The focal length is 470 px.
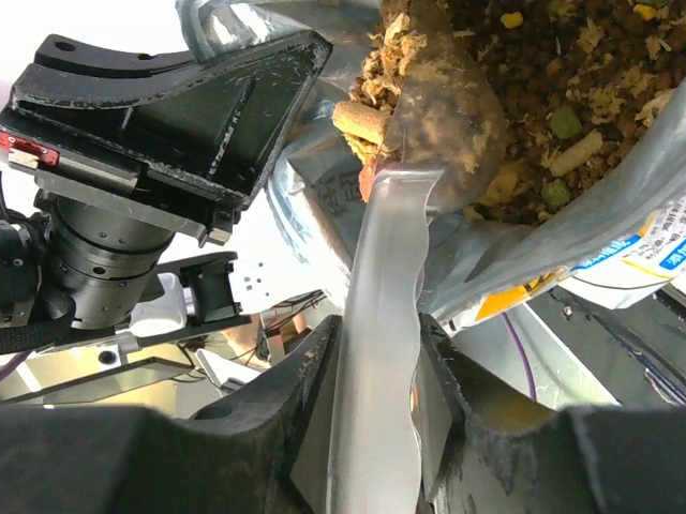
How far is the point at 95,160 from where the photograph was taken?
7.72 inches

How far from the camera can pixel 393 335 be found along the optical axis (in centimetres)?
12.4

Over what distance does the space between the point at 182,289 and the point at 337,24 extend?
1.312 ft

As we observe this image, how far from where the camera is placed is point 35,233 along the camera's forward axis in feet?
0.811

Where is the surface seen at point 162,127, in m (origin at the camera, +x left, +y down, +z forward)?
(0.078, -0.056, 0.208)

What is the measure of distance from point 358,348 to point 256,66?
135 mm

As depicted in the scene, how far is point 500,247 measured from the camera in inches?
6.90

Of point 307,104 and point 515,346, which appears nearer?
point 307,104

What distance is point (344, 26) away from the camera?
0.672ft

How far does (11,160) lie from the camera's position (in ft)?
0.626

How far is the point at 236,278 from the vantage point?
54.3 centimetres

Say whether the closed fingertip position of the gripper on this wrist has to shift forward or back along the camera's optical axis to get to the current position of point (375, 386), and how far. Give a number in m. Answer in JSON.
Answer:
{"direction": "back", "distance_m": 0.031}

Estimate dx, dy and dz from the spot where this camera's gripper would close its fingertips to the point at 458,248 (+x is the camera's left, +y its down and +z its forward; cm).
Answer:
(-3.4, -2.3, 3.3)

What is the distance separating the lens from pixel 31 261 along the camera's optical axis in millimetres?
242

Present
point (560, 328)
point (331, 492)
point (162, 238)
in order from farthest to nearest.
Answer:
point (560, 328) → point (162, 238) → point (331, 492)

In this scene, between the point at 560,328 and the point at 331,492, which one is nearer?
the point at 331,492

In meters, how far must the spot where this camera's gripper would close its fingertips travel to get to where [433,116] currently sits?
0.071

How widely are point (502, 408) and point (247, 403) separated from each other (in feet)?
0.134

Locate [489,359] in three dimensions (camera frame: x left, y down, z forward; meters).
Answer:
(-0.215, 0.150, 0.661)

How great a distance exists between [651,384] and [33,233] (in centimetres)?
44.2

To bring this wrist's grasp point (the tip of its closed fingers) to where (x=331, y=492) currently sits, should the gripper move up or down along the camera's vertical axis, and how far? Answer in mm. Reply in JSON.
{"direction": "down", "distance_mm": 33}

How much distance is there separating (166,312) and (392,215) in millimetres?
392

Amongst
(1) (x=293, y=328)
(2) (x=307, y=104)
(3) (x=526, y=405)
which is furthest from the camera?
(1) (x=293, y=328)

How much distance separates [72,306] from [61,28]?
0.483 metres

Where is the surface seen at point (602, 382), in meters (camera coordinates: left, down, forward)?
(-0.249, 0.120, 0.420)

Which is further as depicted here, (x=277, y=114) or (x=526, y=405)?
(x=277, y=114)

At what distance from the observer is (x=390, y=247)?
13.9cm
